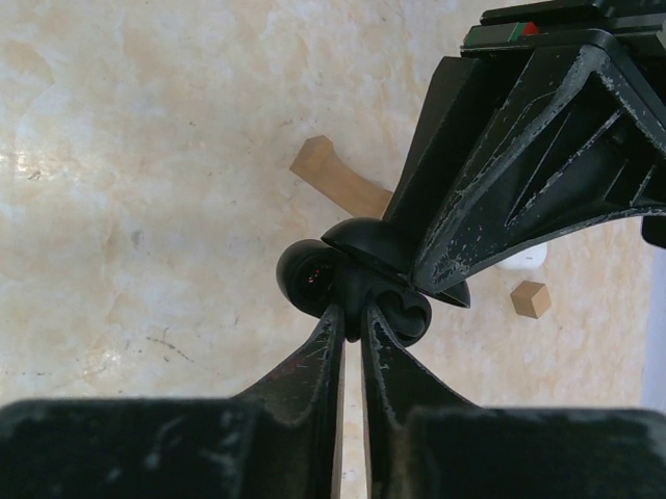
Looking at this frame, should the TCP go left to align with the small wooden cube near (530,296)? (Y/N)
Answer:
N
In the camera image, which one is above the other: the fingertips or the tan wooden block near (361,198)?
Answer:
the tan wooden block near (361,198)
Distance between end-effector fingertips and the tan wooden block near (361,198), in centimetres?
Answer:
18.4 cm
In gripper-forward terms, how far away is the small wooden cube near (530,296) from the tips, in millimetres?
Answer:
164 mm
